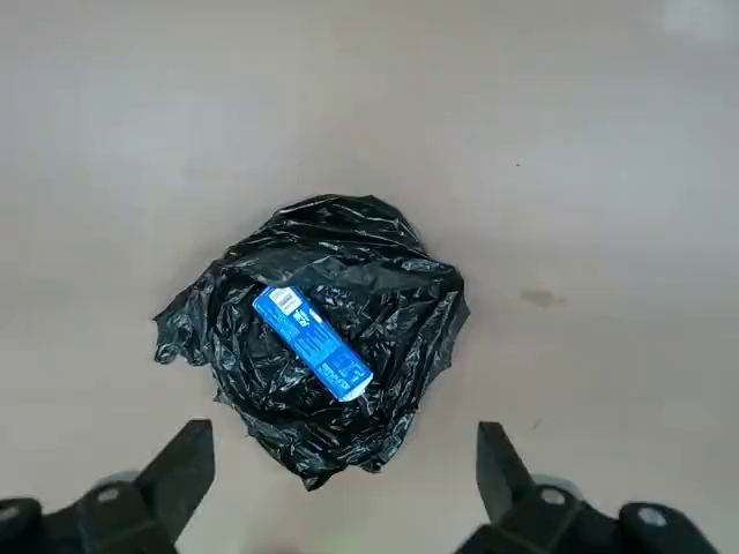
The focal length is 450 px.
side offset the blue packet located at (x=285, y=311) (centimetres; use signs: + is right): -10.5
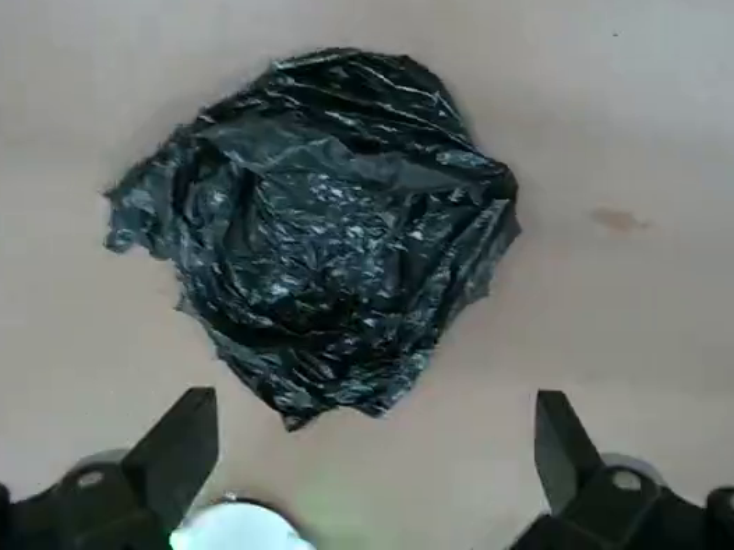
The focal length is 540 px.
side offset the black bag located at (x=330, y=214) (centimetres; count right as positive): -8.0
